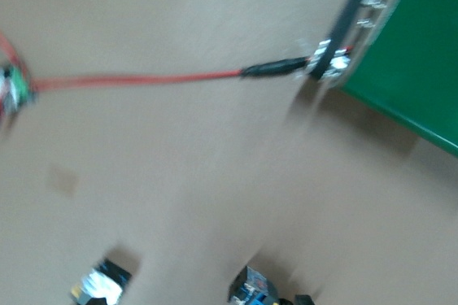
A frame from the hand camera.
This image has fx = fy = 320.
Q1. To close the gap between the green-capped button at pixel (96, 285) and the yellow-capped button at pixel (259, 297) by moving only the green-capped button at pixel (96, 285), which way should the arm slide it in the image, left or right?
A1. right

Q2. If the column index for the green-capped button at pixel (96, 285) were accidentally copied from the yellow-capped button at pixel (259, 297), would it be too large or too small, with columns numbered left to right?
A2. too large

